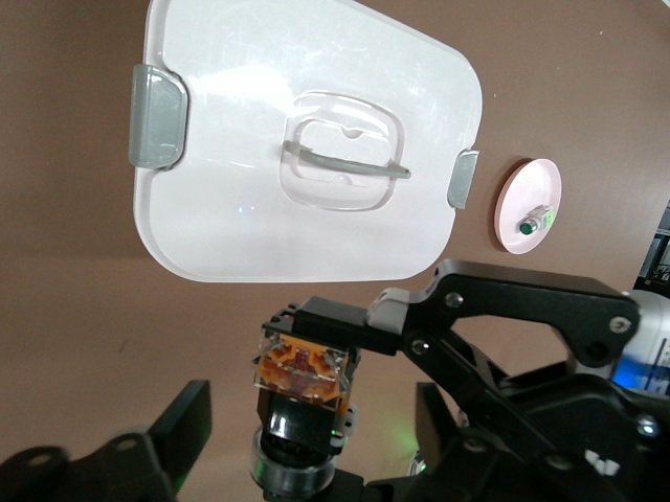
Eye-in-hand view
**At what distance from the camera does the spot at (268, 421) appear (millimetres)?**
203 mm.

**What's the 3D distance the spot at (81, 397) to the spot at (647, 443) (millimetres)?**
511 mm.

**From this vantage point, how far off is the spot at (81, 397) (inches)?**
17.7 in.

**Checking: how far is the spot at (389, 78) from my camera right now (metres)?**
0.353 m.

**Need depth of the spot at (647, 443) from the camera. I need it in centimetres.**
16.0 cm.

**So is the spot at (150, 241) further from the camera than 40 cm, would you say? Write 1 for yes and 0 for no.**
0

